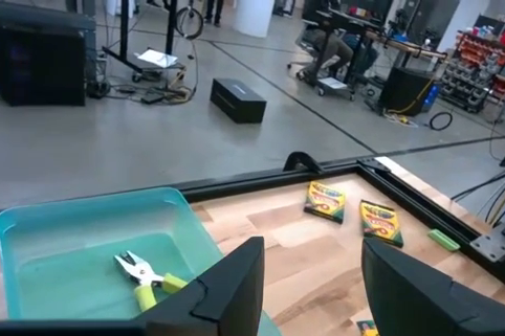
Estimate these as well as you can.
On which side, left or right, of the fingers is the teal tray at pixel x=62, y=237?

Left.

Depth of the teal tray from the viewer?

Roughly 15.3 inches.

